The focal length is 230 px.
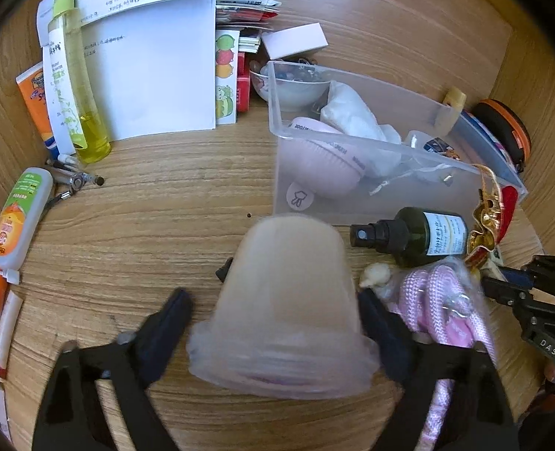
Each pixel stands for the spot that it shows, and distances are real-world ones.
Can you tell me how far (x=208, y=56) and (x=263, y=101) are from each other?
0.417 feet

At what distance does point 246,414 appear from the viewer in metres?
0.08

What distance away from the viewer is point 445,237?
0.383 feet

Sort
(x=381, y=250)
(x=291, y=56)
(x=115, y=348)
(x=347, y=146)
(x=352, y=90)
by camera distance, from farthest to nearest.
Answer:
1. (x=291, y=56)
2. (x=352, y=90)
3. (x=381, y=250)
4. (x=347, y=146)
5. (x=115, y=348)

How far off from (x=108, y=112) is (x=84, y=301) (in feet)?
0.64

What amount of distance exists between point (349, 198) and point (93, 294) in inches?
6.86

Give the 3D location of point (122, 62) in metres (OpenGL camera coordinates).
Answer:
(-0.149, 0.159, -0.139)

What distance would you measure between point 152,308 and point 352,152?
135 mm

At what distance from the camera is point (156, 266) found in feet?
0.41

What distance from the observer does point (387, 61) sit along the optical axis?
0.27 meters

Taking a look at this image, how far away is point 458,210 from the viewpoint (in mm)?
147

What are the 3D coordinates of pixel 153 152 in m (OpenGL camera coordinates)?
(-0.121, 0.071, -0.191)

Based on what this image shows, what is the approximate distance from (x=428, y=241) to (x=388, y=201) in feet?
0.12

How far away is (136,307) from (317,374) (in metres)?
0.10

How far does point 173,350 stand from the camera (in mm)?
80

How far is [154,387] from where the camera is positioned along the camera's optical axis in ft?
0.27

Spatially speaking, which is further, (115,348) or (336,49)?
(336,49)

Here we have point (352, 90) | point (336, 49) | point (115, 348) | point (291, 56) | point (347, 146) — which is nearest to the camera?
point (115, 348)

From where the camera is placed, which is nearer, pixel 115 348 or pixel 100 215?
pixel 115 348

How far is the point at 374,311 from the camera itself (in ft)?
0.31

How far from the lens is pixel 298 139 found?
0.10 metres

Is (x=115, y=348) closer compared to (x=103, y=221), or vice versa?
(x=115, y=348)

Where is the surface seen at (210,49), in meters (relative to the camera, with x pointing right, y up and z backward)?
(-0.060, 0.159, -0.154)
